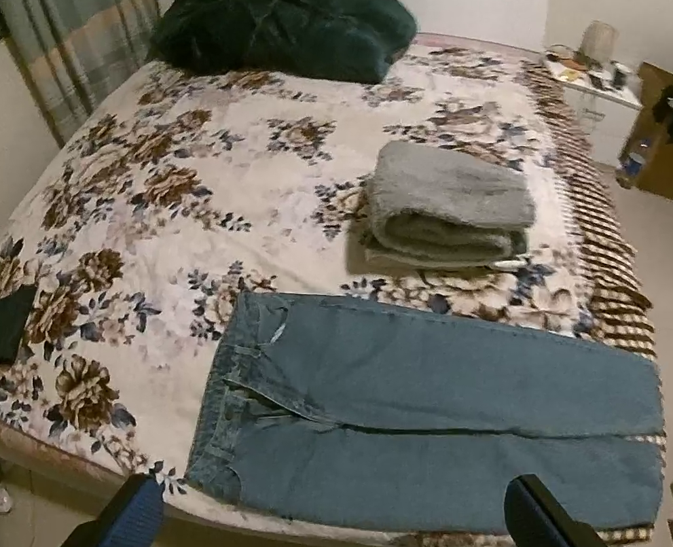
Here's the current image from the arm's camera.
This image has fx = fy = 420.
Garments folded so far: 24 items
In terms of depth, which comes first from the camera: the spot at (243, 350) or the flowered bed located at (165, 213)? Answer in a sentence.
The closer one is the spot at (243, 350).
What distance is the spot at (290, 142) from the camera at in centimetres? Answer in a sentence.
I'd estimate 102.8 centimetres.
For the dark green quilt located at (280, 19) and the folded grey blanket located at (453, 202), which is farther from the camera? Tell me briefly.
Farther: the dark green quilt
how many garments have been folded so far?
24 items have been folded so far.
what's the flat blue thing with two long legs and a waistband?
It's a pair of jeans.
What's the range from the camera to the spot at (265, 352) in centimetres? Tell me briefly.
Roughly 66.3 centimetres from the viewpoint.
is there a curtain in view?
Yes, there's a curtain at the top left.
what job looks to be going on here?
Folding laundry
